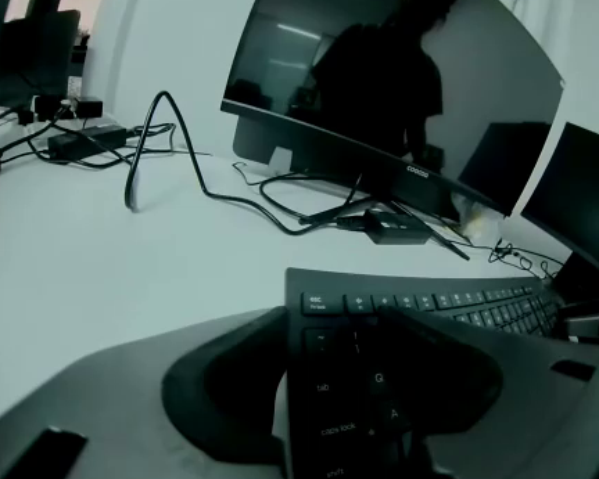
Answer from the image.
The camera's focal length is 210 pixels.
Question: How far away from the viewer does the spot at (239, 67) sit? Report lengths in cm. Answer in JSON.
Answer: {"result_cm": 21.0}

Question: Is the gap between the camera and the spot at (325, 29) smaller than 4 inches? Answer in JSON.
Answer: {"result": false}

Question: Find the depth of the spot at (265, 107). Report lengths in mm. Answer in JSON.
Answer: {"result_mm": 240}

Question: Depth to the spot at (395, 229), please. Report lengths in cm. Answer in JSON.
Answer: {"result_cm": 28.1}

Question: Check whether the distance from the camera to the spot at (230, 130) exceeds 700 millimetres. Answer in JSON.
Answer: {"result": false}

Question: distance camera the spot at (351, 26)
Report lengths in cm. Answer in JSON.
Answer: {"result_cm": 17.9}

